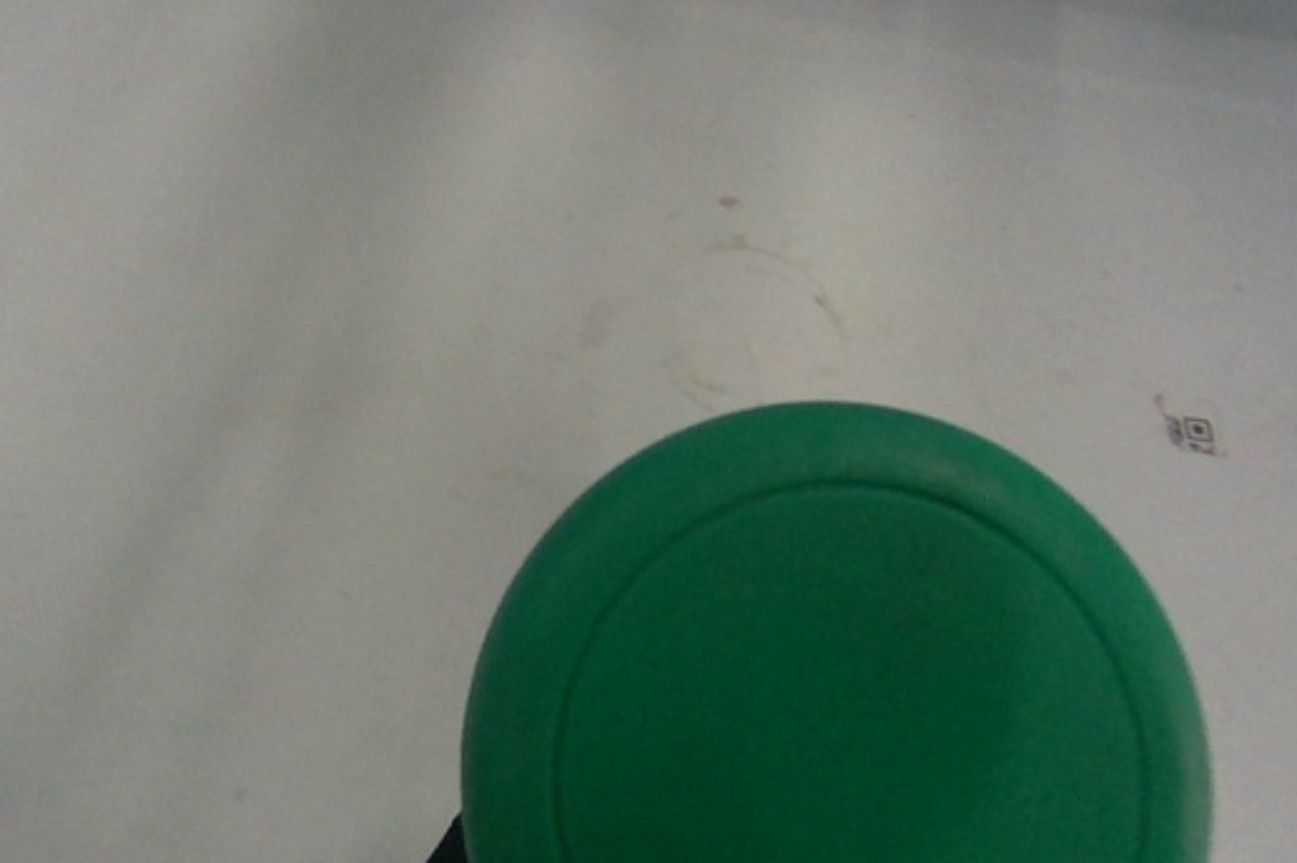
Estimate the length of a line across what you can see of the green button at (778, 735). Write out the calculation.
True span ≈ 4.6 cm
Endpoints: (465, 735), (1200, 735)
Apparent span = 1200 − 465 = 735 px
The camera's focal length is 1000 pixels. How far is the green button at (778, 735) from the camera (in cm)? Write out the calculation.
Distance = focal length × true span ÷ apparent span = 1000 × 4.6 ÷ 735 = 6.3 cm
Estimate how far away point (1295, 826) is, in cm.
24.6
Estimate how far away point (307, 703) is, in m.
0.238
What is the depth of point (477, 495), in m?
0.272
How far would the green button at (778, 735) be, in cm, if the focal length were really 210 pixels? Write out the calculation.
Distance = focal length × true span ÷ apparent span = 210 × 4.6 ÷ 735 = 1.3 cm
